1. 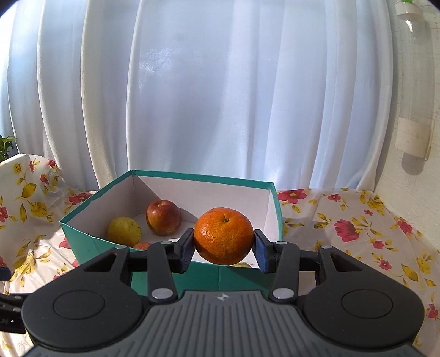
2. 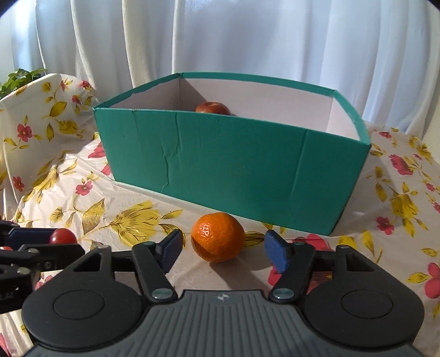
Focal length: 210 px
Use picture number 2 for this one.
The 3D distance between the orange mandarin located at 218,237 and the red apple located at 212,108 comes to 23 centimeters.
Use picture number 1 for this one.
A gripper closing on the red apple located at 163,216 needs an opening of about 7 centimeters.
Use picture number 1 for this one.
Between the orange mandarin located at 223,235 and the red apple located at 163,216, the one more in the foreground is the orange mandarin.
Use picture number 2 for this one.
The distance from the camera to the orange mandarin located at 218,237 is 15 centimeters.
